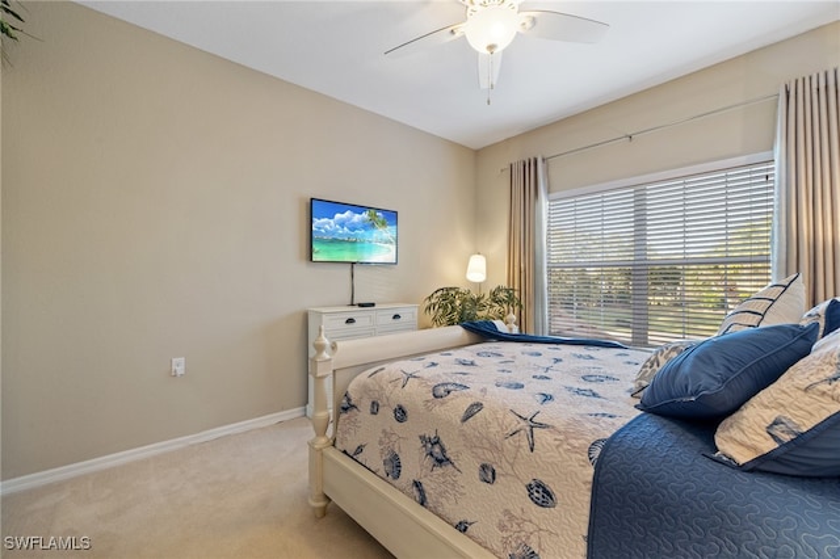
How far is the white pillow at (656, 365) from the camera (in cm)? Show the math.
Endpoints: (631, 397), (691, 340)
Real span ~ 29.6 cm
Span in the image = sqrt((691 - 631)**2 + (397 - 340)**2) = 83 px
Focal length ~ 360 px
Distance from the camera = focal length * real span / span in the image = 360 * 29.6 / 83 = 128.4 cm
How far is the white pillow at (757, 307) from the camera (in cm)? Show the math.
Endpoints: (720, 325), (805, 312)
Real span ~ 33.0 cm
Span in the image = sqrt((805 - 720)**2 + (325 - 312)**2) = 86 px
Distance from the camera = focal length * real span / span in the image = 360 * 33.0 / 86 = 138.1 cm
